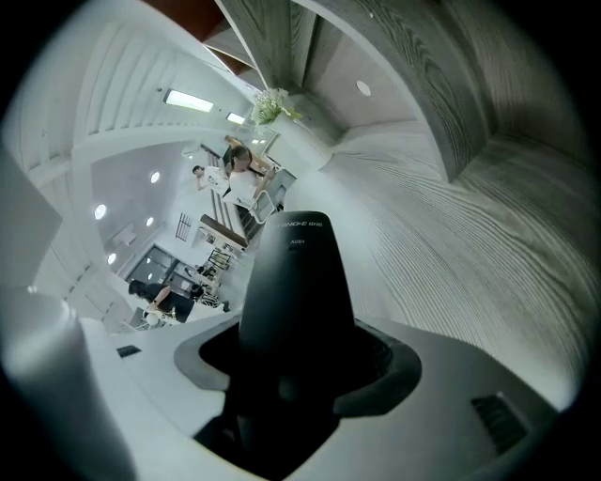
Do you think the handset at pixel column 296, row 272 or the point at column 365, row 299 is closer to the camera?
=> That would be the handset at pixel column 296, row 272.
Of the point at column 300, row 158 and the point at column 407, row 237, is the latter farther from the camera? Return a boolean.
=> false
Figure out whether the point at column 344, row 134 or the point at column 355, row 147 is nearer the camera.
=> It's the point at column 355, row 147.
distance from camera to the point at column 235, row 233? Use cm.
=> About 320.3 centimetres from the camera.
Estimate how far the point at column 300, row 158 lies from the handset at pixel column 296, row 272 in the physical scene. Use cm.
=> Around 140.9 centimetres.
